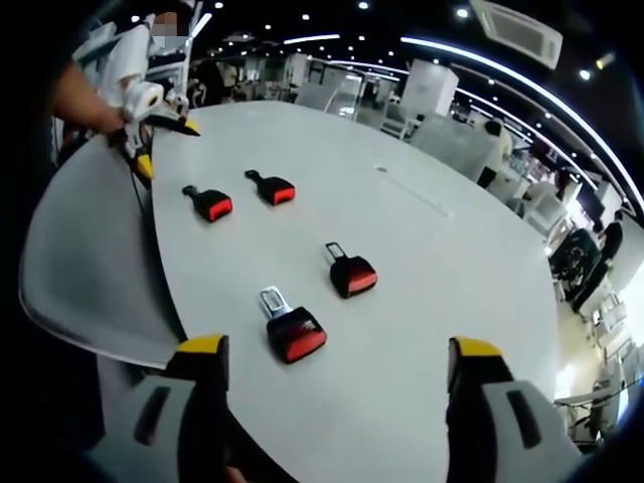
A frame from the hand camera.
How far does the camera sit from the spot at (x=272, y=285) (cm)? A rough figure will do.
25 cm
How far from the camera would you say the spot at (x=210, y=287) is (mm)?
229 mm
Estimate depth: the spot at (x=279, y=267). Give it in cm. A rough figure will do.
28 cm
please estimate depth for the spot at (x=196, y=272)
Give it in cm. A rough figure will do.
24 cm
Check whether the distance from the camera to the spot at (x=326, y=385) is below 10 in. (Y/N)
Y
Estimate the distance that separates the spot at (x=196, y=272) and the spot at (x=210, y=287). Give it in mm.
34 mm
